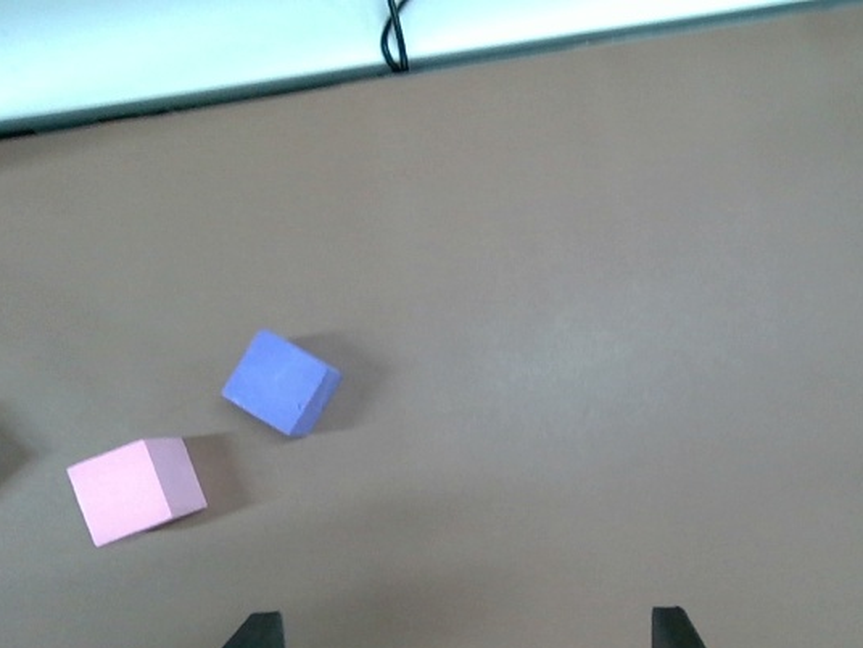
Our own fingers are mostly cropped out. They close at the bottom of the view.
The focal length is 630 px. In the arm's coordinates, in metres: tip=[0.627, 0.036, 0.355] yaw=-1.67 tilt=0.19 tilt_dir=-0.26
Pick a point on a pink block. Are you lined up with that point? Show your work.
Pink block: at (142, 484)
Going straight down, the gripper lands at: (483, 492)
Gap right in the picture ≈ -0.248 m
Gap up in the picture ≈ 0.017 m
Picture right, in the arm's axes = (cos(yaw), sin(yaw)) = (cos(-1.67), sin(-1.67)) = (-0.099, -0.995)
Picture up, in the arm's axes = (-sin(yaw), cos(yaw)) = (0.995, -0.099)
Move = gap right · picture right + gap up · picture up = -0.248 · (-0.099, -0.995) + 0.017 · (0.995, -0.099) = (0.041, 0.245) m
New position = tip + move = (0.627, 0.036) + (0.041, 0.245) = (0.668, 0.281) m
Distance to move = √(0.041² + 0.245²) = 0.248 m
Lined up (within 0.02 m)? 0.248 ≥ 0.02, so no
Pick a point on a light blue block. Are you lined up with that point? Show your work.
Light blue block: at (280, 382)
Going straight down, the gripper lands at: (483, 492)
Gap right in the picture ≈ -0.149 m
Gap up in the picture ≈ 0.090 m
Picture right, in the arm's axes = (cos(yaw), sin(yaw)) = (cos(-1.67), sin(-1.67)) = (-0.099, -0.995)
Picture up, in the arm's axes = (-sin(yaw), cos(yaw)) = (0.995, -0.099)
Move = gap right · picture right + gap up · picture up = -0.149 · (-0.099, -0.995) + 0.090 · (0.995, -0.099) = (0.104, 0.139) m
New position = tip + move = (0.627, 0.036) + (0.104, 0.139) = (0.731, 0.175) m
Distance to move = √(0.104² + 0.139²) = 0.174 m
Lined up (within 0.02 m)? 0.174 ≥ 0.02, so no
